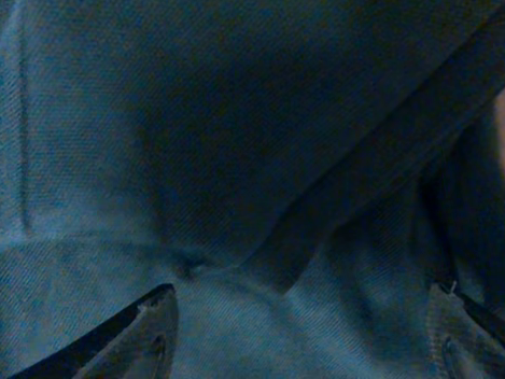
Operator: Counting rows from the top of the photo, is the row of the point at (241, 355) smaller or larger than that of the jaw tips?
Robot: larger
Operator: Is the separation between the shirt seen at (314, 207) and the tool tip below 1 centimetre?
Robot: no
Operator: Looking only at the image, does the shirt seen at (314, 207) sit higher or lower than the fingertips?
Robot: higher
